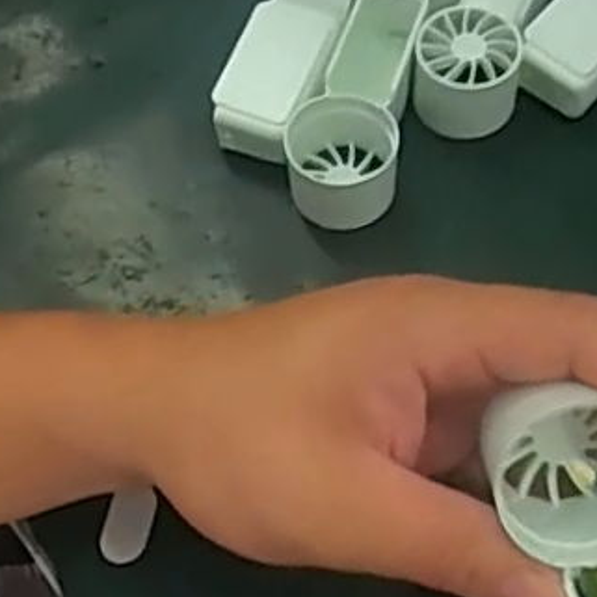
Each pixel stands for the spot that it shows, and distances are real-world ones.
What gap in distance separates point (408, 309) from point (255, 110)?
16.8cm

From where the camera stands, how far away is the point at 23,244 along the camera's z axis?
0.405 metres

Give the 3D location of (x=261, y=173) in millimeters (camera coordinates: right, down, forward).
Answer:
(-14, -48, 408)

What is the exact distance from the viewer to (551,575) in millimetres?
239

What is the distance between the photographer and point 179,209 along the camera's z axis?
1.329ft

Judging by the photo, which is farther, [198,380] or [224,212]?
[224,212]

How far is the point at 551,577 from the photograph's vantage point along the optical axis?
239 mm

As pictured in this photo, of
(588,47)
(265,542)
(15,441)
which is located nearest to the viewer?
(265,542)

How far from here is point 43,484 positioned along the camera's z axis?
11.45 inches

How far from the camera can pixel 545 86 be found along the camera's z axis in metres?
0.397

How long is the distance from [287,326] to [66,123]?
0.210m

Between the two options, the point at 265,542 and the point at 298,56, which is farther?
the point at 298,56

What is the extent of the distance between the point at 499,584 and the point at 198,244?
202 millimetres

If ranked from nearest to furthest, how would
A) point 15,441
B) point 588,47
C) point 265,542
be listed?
point 265,542 → point 15,441 → point 588,47

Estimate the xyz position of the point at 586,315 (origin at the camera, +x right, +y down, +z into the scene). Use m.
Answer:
(0.063, 0.004, 0.231)

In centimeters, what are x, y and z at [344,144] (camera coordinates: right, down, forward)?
(1.8, -5.9, 40.5)

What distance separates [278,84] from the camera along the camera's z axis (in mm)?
394

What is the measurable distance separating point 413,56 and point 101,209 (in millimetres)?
130

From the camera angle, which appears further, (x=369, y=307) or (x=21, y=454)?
(x=21, y=454)

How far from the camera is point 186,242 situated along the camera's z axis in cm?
40.3

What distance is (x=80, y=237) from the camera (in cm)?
40.4

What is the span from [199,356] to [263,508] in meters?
0.040

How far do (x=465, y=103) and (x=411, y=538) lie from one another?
0.650 feet
